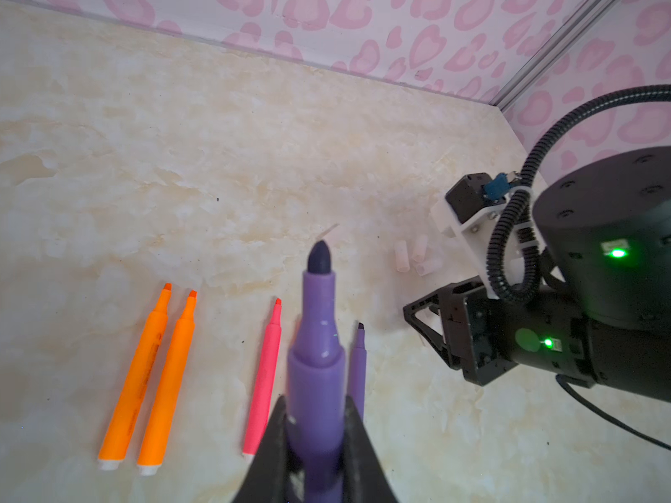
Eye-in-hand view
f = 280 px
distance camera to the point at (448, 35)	55.5 centimetres.
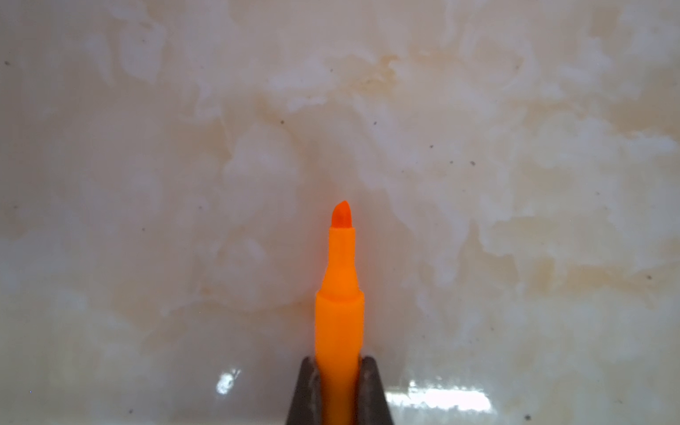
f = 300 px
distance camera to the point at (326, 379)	8.7 centimetres.
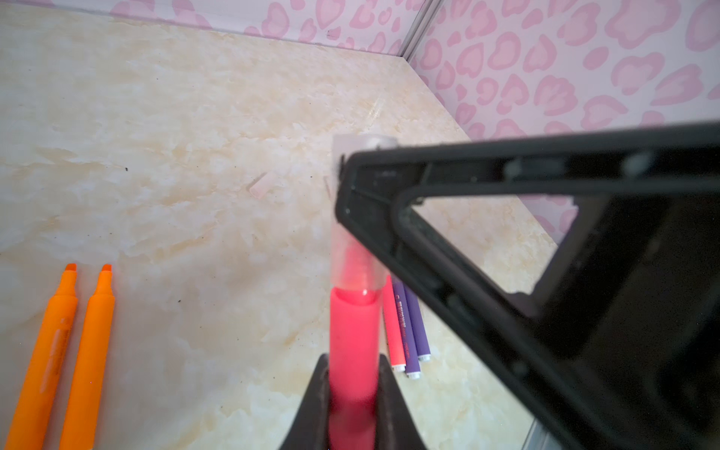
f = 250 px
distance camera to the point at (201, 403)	19.7 centimetres.
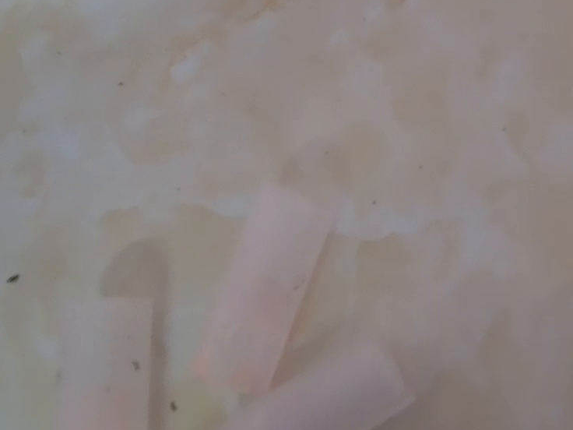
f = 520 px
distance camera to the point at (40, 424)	12.8 centimetres.
